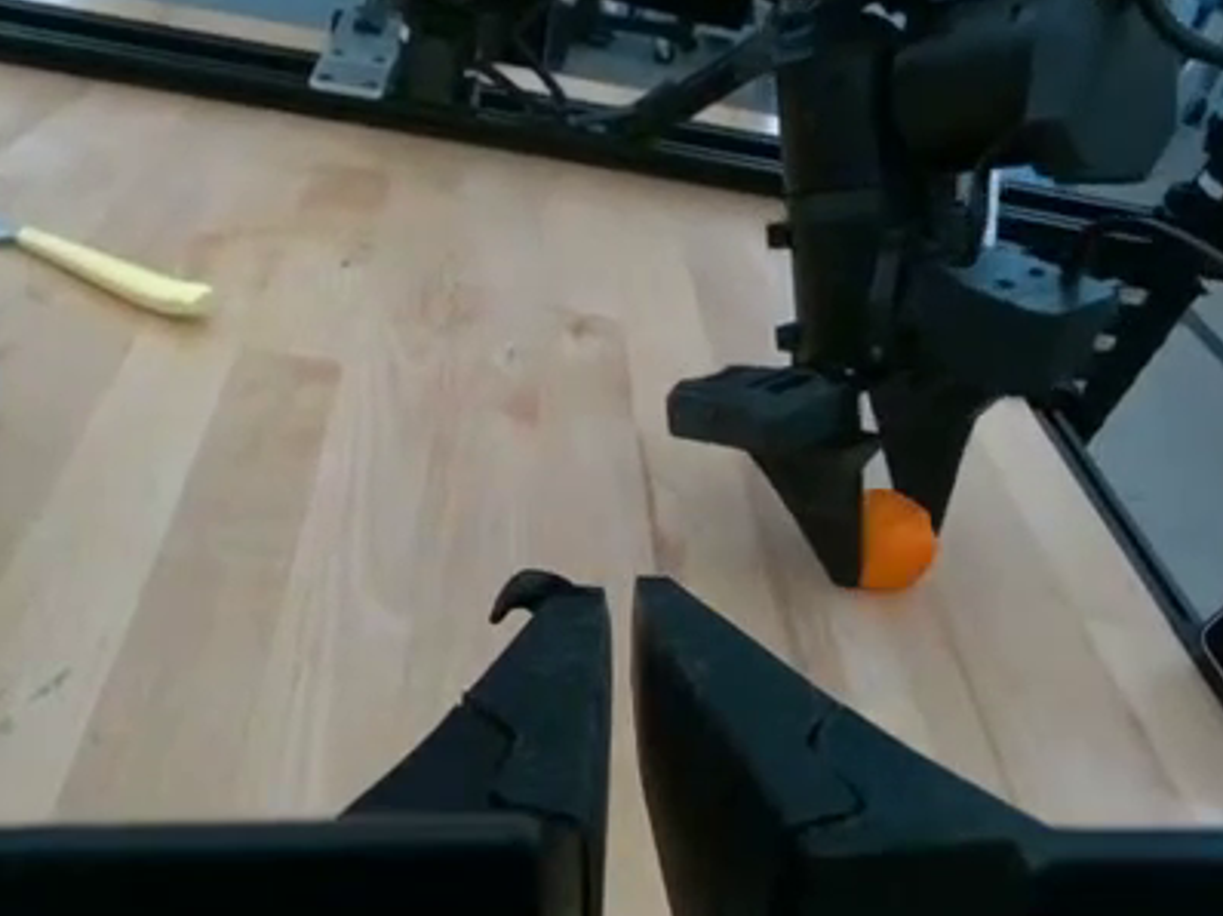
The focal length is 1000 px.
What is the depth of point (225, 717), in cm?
30.9
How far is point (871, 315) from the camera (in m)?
0.363
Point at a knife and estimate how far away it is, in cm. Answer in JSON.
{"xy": [161, 293], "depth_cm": 46.3}
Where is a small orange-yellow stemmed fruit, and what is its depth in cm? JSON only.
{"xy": [898, 536], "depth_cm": 39.9}
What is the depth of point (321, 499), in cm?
39.2
